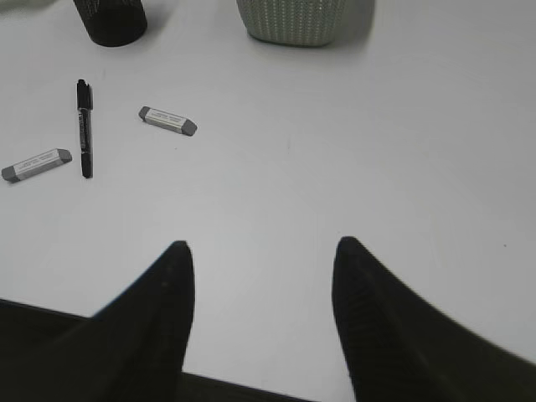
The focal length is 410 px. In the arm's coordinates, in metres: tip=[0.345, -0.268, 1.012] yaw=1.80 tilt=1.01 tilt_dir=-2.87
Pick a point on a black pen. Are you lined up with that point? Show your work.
Black pen: at (82, 88)
Going straight down, the gripper lands at: (281, 387)
Error right in the image: about -0.220 m
Error up in the image: about 0.320 m
Image right, in the arm's axes = (cos(yaw), sin(yaw)) = (cos(1.80), sin(1.80)) = (-0.227, 0.974)
Image up, in the arm's axes = (-sin(yaw), cos(yaw)) = (-0.974, -0.227)
Move = error right * image right + error up * image up = -0.220 * (-0.227, 0.974) + 0.320 * (-0.974, -0.227) = (-0.262, -0.287) m
Target = tip + move = (0.345, -0.268) + (-0.262, -0.287) = (0.083, -0.555) m
Distance to move = sqrt((-0.262)^2 + (-0.287)^2) = 0.389 m
Lined up (within 0.02 m)? 0.389 >= 0.02, so no
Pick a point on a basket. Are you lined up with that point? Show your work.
Basket: at (296, 23)
Going straight down, the gripper lands at: (281, 387)
Error right in the image: about 0.033 m
Error up in the image: about 0.383 m
Image right, in the arm's axes = (cos(yaw), sin(yaw)) = (cos(1.80), sin(1.80)) = (-0.227, 0.974)
Image up, in the arm's axes = (-sin(yaw), cos(yaw)) = (-0.974, -0.227)
Move = error right * image right + error up * image up = 0.033 * (-0.227, 0.974) + 0.383 * (-0.974, -0.227) = (-0.381, -0.055) m
Target = tip + move = (0.345, -0.268) + (-0.381, -0.055) = (-0.036, -0.323) m
Distance to move = sqrt((-0.381)^2 + (-0.055)^2) = 0.385 m
Lined up (within 0.02 m)? 0.385 >= 0.02, so no
